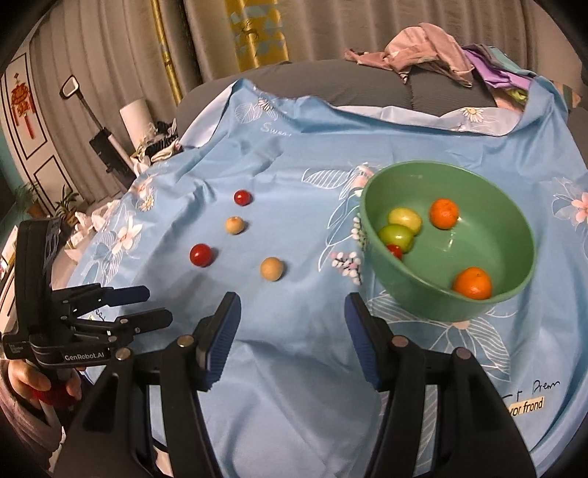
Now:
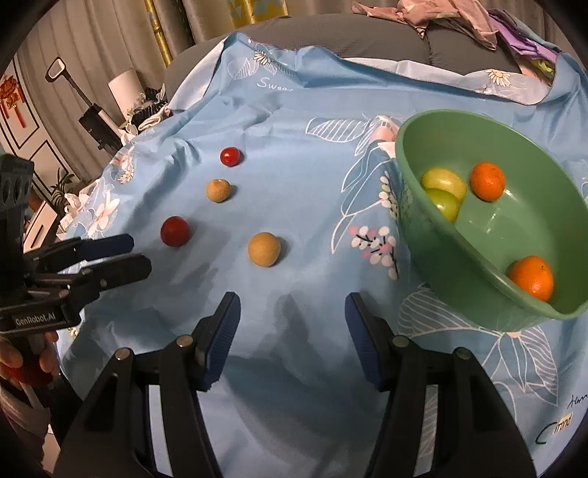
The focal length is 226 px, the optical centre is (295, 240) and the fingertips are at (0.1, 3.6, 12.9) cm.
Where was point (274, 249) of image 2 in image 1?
[279, 269]
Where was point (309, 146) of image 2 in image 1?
[305, 191]
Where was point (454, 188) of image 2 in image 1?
[411, 222]
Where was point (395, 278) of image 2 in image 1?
[359, 284]
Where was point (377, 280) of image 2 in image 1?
[347, 286]
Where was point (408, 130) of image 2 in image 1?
[372, 184]
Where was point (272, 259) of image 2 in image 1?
[278, 275]
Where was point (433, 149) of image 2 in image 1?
[397, 193]
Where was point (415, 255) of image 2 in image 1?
[376, 272]
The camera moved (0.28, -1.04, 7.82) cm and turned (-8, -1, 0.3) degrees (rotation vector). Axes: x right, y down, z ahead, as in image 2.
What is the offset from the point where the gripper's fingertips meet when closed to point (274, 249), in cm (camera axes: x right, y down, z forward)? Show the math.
Same point in image 1: (279, 269)
Lens distortion: small
Without the rotation = (279, 269) rotated by (8, 1, -0.3) degrees = (283, 237)
Shift in y = 237 − 249 = -12 px
Pixels from centre = 237 − 240 = -3 px
Depth = (focal length × move down − pixels from centre × move ahead) ÷ shift = (226 × (-1.04) − (-3) × 7.82) ÷ (-12) = (-235.04 − (-23.46)) ÷ (-12) = -211.58 ÷ (-12) = 17.6 cm
Right of the camera = (x − centre x) × depth ÷ focal length = (274 − 295) × 17.6 ÷ 226 = -1.6 cm
Down from the camera = (y − centre y) × depth ÷ focal length = (249 − 240) × 17.6 ÷ 226 = 0.7 cm
Offset = (right, down, depth) − fingertips = (-1.6, 0.7, 17.6) − (0.1, 3.6, 12.9) = (-1.7, -2.9, 4.7) cm
Between the fingers? no
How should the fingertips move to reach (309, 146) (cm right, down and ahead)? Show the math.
Same point in image 1: (305, 191)
Lens distortion: too large to triangulate
Estimated depth ≈ 25.7 cm
Right of the camera ≈ 1.8 cm
Down from the camera ≈ -11.5 cm
Offset = (right, down, depth) − fingertips = (1.8, -11.5, 25.7) − (0.1, 3.6, 12.9) = (1.7, -15.1, 12.8) cm
Between the fingers? no
